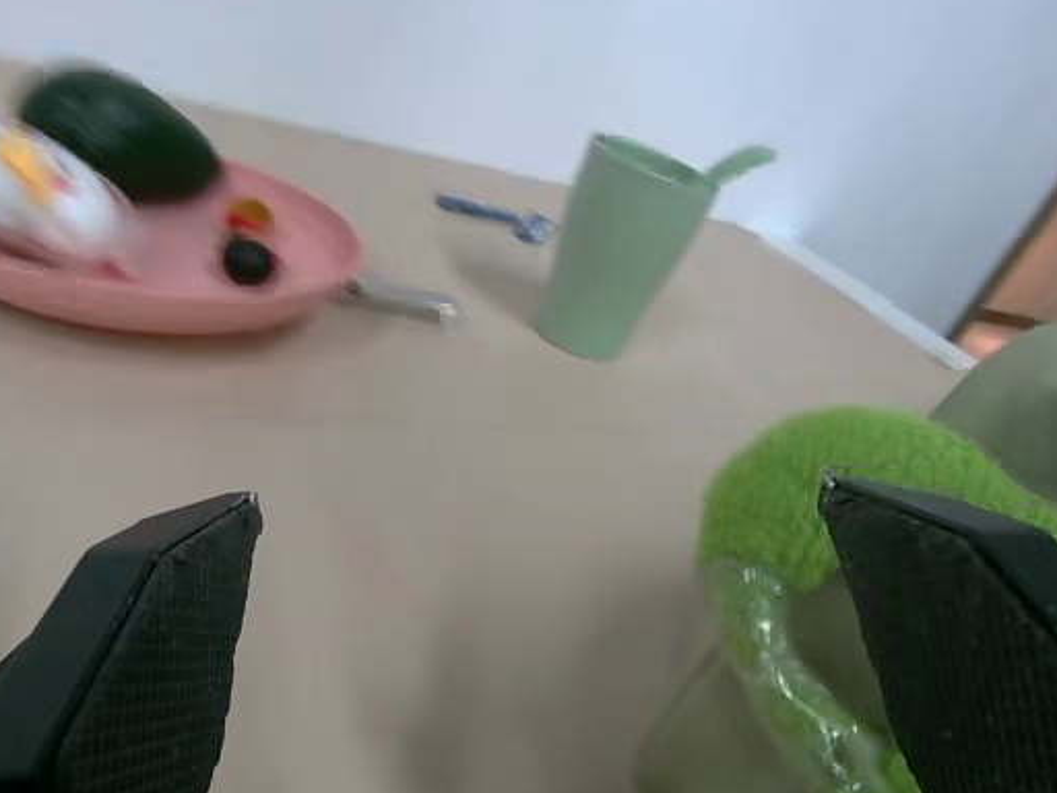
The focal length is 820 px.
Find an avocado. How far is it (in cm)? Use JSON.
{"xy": [98, 112], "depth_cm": 36.7}
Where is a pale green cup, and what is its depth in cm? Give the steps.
Location: (634, 211)
Endpoints: (577, 179), (678, 261)
Span in pixels = √((678 - 577)² + (261 - 179)²) = 130 px
Physical span ≈ 6.8 cm
Depth = focal length · physical span / span in pixels = 820 · 6.8 / 130 = 42.9 cm
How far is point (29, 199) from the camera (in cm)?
28.7
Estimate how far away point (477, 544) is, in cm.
28.0
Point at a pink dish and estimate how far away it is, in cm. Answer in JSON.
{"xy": [180, 232], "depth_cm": 38.8}
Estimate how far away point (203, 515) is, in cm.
9.2
